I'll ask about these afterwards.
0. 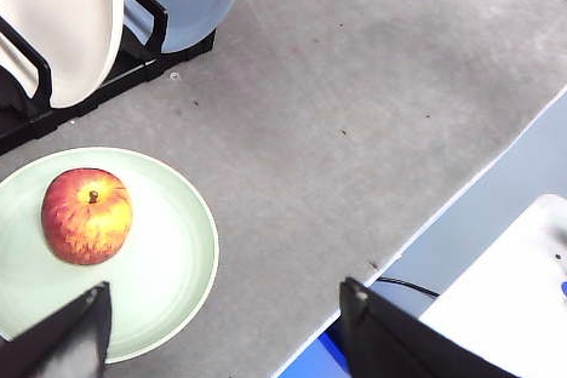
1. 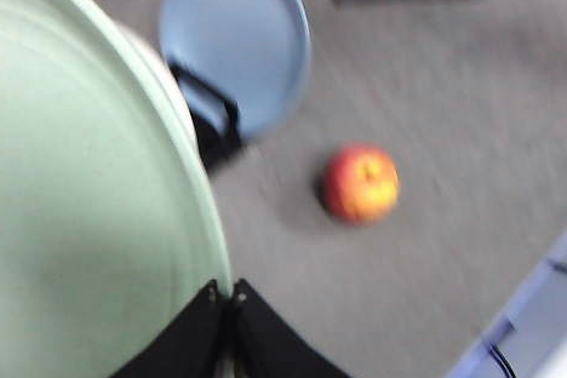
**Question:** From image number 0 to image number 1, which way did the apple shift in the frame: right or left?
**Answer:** Right.

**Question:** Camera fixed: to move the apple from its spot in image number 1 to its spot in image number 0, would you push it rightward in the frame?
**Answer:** No.

